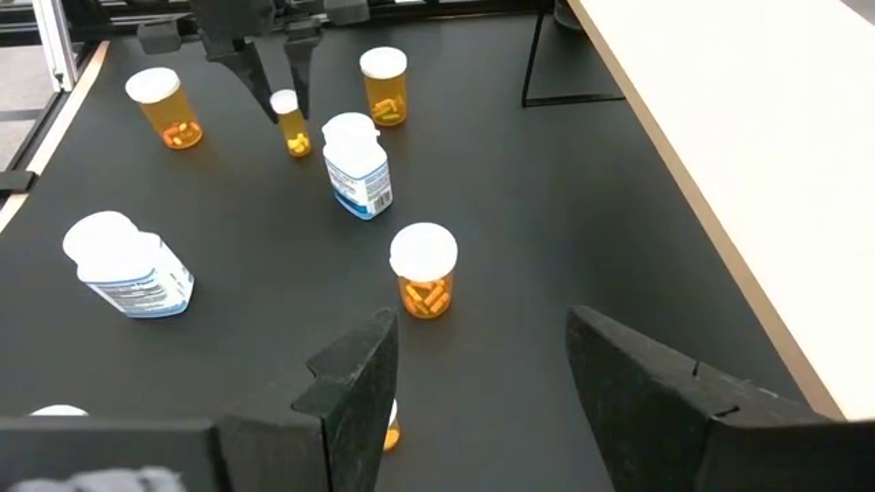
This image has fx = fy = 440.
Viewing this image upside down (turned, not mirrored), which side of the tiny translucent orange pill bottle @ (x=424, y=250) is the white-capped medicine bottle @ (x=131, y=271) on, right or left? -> right
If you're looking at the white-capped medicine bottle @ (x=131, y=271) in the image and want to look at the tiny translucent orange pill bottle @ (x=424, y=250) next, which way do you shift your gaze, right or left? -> right
